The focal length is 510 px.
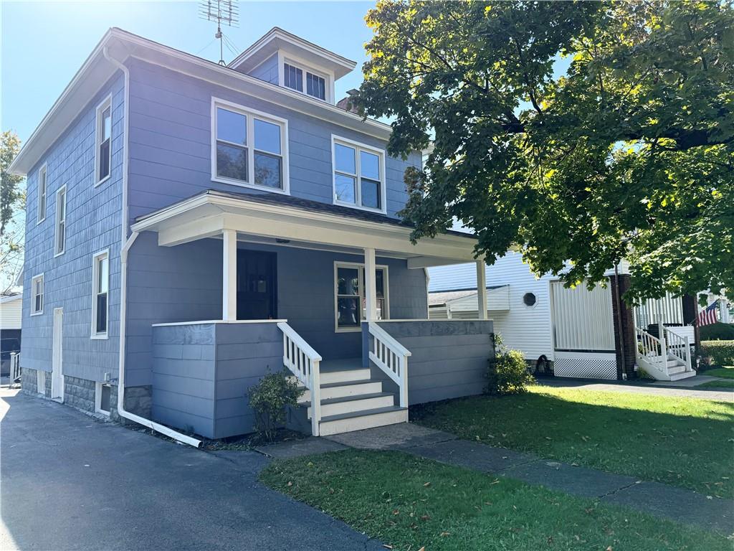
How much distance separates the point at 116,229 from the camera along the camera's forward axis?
31.2 ft

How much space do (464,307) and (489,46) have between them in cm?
1236

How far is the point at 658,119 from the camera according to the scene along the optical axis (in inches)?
273

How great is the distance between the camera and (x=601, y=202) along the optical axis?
820 centimetres

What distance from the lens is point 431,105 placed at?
8195mm

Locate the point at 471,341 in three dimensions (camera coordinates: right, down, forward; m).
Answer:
(2.28, 1.44, 11.13)

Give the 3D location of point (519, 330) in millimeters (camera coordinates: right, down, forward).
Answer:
(5304, 1910, 17703)

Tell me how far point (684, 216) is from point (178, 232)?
8.07m

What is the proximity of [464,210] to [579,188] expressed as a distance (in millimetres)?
2088

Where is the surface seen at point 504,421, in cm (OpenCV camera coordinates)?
(231, 244, 850)

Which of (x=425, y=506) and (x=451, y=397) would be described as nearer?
(x=425, y=506)

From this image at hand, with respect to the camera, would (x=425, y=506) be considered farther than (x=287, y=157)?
No

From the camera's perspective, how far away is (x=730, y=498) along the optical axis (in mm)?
4926

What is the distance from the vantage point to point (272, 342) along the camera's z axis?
8039mm

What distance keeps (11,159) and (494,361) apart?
29925 millimetres

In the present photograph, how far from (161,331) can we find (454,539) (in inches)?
259

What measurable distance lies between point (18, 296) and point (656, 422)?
28304mm

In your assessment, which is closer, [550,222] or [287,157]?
[550,222]

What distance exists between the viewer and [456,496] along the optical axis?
4.90 metres

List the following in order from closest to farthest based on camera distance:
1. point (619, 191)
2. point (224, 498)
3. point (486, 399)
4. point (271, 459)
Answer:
point (224, 498) < point (271, 459) < point (619, 191) < point (486, 399)

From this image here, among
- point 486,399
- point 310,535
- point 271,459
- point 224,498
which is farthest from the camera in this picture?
point 486,399

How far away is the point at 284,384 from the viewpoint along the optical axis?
24.5 ft

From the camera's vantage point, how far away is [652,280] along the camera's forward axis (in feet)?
23.0
